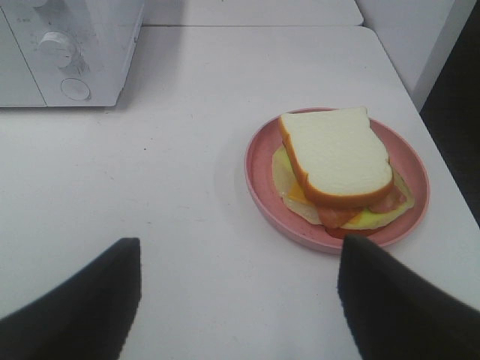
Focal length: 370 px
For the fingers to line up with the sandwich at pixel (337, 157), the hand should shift 112 millimetres right.
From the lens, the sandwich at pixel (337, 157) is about 407 millimetres away.
